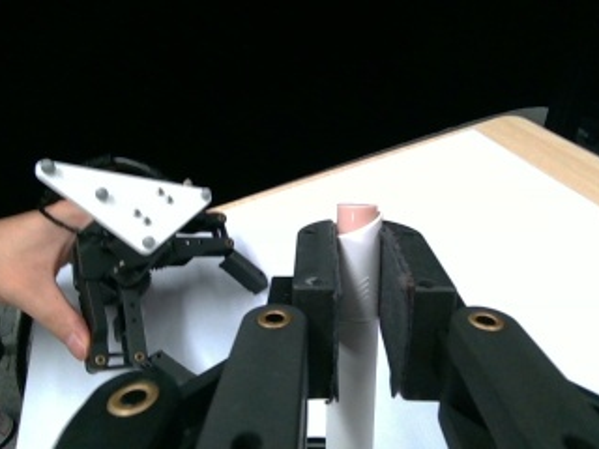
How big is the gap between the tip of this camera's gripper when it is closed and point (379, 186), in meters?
0.33

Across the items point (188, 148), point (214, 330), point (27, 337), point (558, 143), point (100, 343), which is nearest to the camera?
point (100, 343)

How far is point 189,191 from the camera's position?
26.3 centimetres

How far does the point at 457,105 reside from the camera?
0.94m

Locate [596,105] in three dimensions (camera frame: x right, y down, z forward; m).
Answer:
(0.996, -0.399, 1.316)

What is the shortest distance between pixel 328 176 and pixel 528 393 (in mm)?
408

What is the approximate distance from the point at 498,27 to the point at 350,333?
1.03 metres

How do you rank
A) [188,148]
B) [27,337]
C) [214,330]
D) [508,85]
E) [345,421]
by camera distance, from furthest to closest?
1. [508,85]
2. [188,148]
3. [27,337]
4. [214,330]
5. [345,421]

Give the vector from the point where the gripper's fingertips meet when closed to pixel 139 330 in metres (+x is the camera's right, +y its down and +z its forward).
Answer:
(-0.117, 0.062, 0.156)

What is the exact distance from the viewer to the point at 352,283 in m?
0.10

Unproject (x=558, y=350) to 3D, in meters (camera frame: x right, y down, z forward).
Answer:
(0.175, 0.086, 0.267)

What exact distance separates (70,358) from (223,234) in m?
0.15

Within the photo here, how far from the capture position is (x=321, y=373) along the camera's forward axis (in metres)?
0.08

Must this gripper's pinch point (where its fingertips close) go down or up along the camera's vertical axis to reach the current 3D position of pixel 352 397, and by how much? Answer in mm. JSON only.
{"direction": "down", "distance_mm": 39}

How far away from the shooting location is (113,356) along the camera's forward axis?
0.846 feet

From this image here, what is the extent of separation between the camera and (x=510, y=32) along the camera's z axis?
0.94m

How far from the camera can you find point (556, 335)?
27.4cm

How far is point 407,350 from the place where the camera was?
7.5 centimetres

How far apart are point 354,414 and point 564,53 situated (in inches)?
52.42

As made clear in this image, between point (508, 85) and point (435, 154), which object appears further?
point (508, 85)

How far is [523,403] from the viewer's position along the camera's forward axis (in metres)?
0.05

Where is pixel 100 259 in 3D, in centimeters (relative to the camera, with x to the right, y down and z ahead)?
(-12.9, 2.3, 26.9)

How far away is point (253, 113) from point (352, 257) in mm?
636

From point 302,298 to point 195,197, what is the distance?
204mm

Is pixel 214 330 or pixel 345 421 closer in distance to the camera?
pixel 345 421

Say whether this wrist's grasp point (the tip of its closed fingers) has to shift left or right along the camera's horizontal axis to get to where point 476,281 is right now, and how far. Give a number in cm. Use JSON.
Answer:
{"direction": "right", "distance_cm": 12.7}
